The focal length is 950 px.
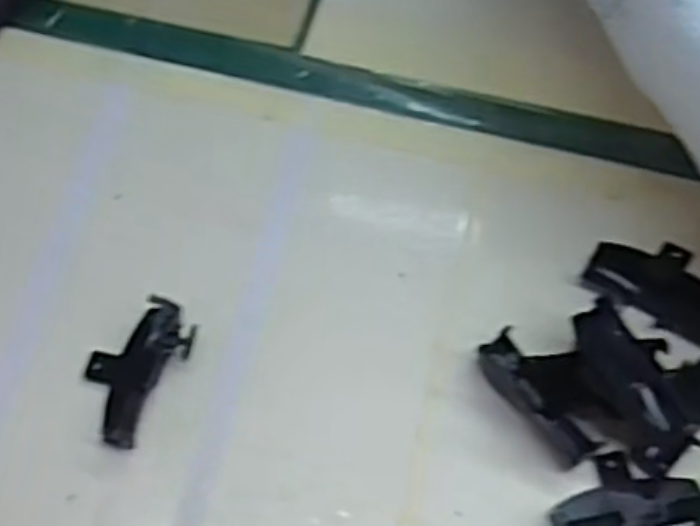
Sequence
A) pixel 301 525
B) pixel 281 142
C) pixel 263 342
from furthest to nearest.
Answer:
pixel 281 142
pixel 263 342
pixel 301 525

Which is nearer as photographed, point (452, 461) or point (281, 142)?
point (452, 461)

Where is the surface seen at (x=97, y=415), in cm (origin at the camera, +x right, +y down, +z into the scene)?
(-7.0, 4.2, 26.2)

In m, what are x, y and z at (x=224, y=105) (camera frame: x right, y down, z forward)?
(-0.042, -0.052, 0.315)

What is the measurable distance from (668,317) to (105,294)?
0.538 ft

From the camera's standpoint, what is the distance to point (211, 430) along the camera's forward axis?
0.860 ft

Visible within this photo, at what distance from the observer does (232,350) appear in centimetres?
27.3

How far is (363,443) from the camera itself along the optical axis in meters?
0.262

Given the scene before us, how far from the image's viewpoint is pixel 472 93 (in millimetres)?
320

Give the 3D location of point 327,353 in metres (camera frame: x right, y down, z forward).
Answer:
(-0.007, 0.026, 0.274)

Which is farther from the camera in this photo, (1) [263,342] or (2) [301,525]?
(1) [263,342]

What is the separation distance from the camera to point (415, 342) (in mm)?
275

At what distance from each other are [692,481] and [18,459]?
18.0cm

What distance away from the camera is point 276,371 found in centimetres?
27.2

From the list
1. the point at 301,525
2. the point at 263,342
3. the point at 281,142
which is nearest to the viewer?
the point at 301,525

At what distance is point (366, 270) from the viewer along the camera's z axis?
28.6 cm

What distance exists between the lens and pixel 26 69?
320 mm

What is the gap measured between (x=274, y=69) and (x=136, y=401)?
0.413 ft

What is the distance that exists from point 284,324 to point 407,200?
0.182ft

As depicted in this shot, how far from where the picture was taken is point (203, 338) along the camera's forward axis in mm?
273

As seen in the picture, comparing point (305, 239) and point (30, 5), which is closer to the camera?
point (305, 239)

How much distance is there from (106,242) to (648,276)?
16.1cm
